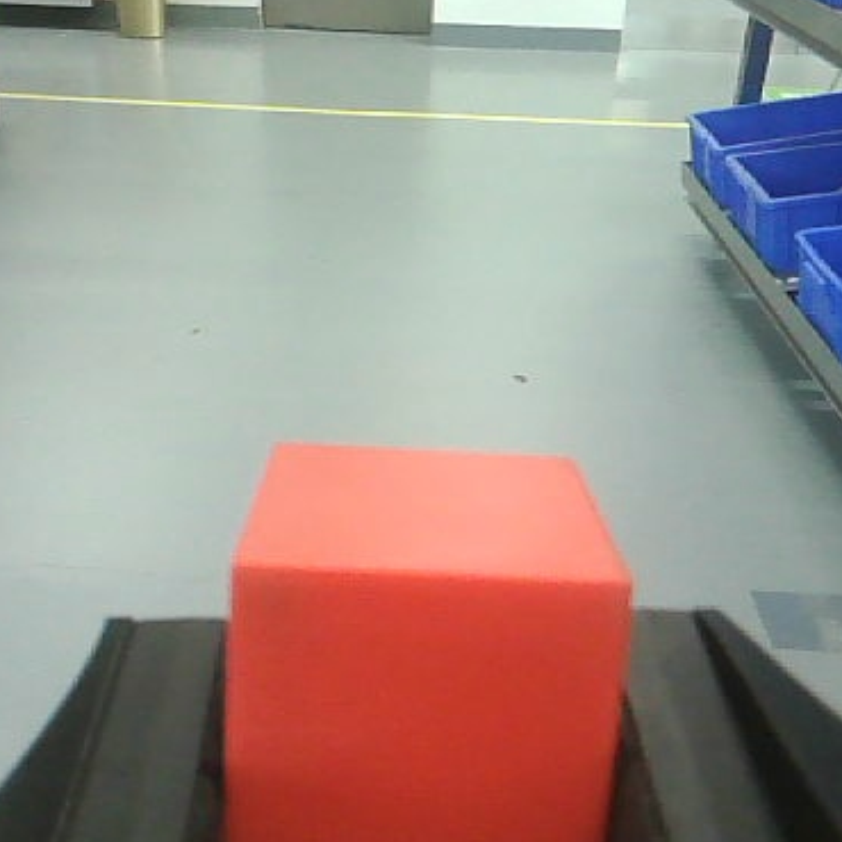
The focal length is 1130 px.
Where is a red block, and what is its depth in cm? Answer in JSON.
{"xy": [428, 617], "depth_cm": 10.1}
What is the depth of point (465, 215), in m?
3.21
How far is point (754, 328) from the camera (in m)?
2.53
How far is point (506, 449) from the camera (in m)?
2.02
